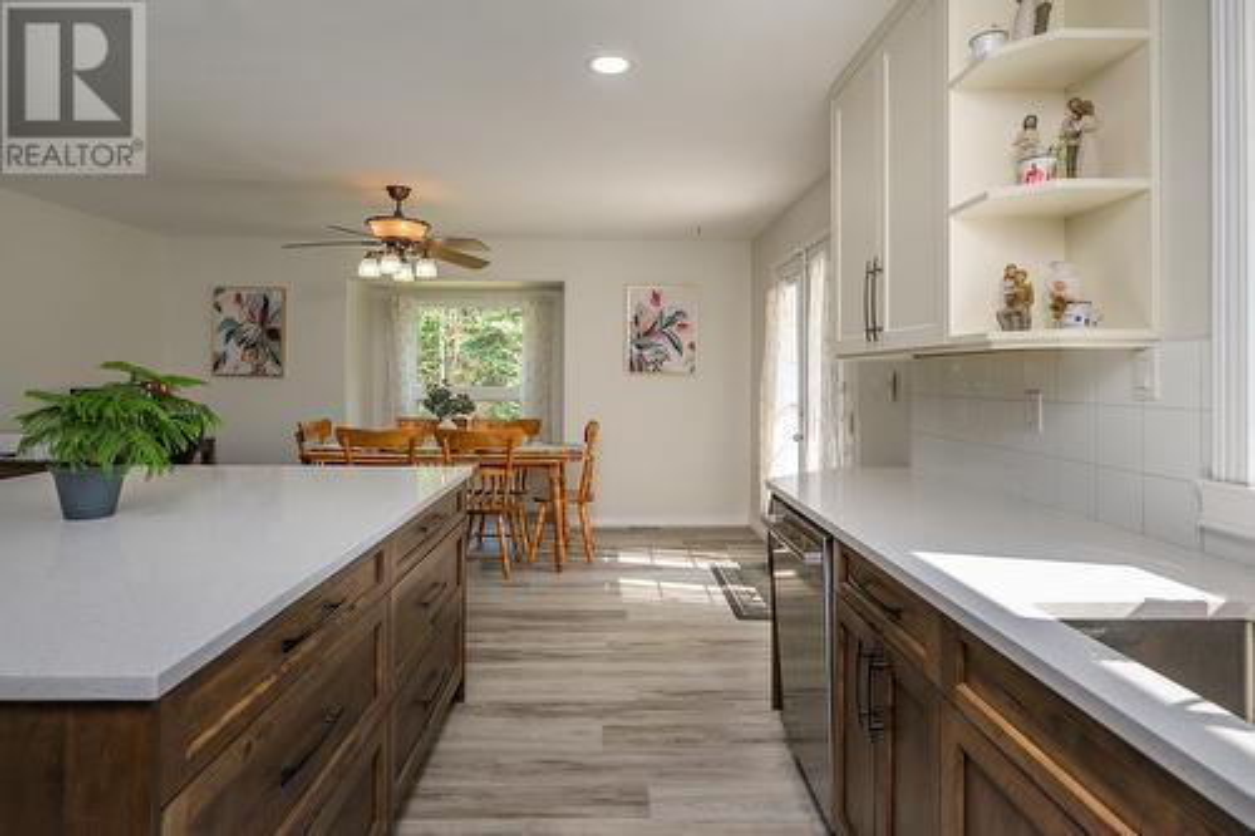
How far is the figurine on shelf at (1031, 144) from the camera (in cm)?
182.0
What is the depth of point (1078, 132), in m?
1.823
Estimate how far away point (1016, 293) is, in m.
1.824
